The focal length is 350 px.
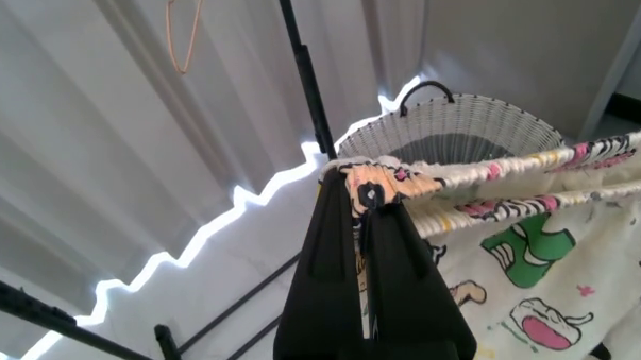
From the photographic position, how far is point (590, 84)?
1.22 metres

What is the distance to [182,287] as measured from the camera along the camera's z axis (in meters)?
1.27

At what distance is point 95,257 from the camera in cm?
120.5

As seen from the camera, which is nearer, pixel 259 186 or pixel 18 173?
pixel 18 173

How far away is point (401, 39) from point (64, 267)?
1.57m

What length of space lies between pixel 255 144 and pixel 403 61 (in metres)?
0.81

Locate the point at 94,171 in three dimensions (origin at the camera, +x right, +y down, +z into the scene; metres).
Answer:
(-0.687, -0.025, 1.044)

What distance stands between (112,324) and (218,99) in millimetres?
885

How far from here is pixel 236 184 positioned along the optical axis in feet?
4.65

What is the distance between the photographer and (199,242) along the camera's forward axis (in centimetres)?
137.7

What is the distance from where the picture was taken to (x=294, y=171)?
1540 millimetres

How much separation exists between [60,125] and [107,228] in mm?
405

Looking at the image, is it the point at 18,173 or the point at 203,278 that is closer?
the point at 18,173

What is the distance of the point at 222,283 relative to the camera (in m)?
1.26

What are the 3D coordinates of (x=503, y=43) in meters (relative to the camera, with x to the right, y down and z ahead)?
(0.724, -0.544, 1.373)

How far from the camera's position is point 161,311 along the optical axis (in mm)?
1225

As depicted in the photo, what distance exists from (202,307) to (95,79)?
79.8cm

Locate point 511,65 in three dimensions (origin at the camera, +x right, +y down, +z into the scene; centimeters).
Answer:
(77.0, -46.3, 139.5)

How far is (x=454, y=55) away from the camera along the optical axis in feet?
5.15

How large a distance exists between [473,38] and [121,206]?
1510mm
